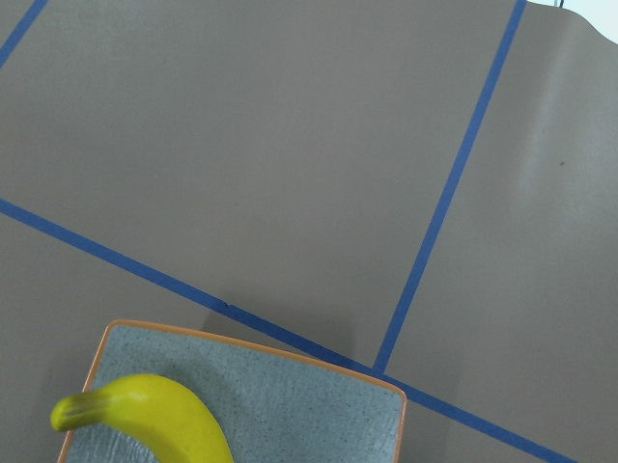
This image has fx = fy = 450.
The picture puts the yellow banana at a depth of 25.6 cm.
